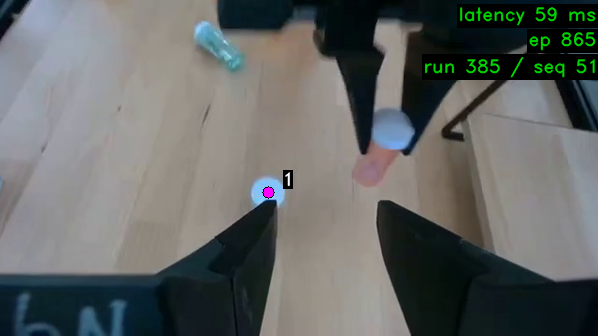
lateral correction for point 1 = Left 1.4 in
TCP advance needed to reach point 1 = 4.7 in
